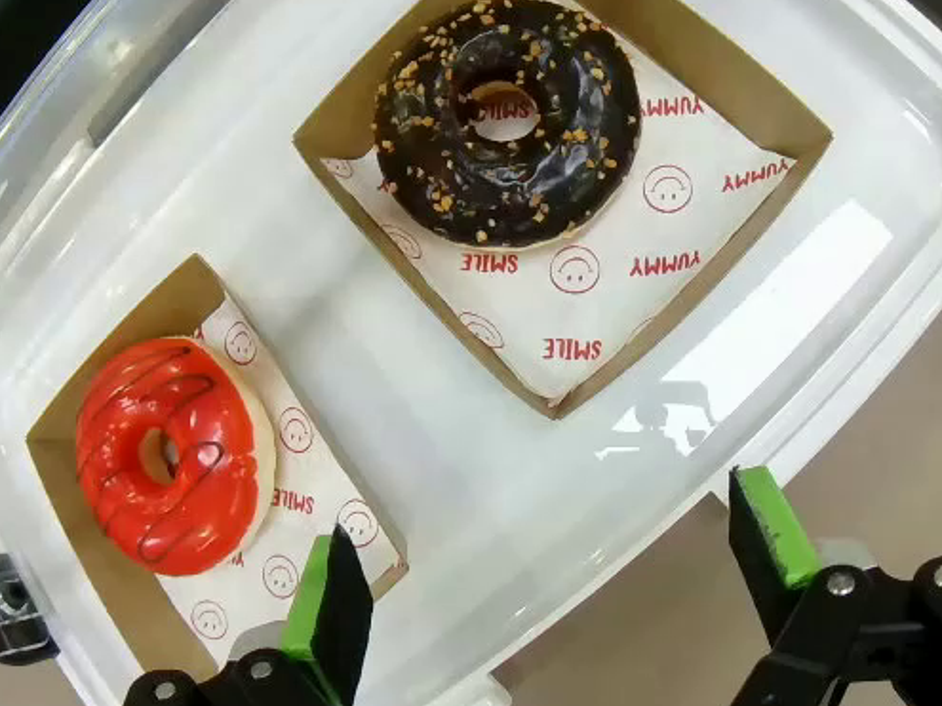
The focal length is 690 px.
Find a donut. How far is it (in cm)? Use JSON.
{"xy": [478, 191], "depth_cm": 22.4}
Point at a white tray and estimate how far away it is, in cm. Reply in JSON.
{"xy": [520, 510], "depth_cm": 23.4}
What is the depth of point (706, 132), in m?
0.234
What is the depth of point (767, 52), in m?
0.230
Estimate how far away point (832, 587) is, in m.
0.083
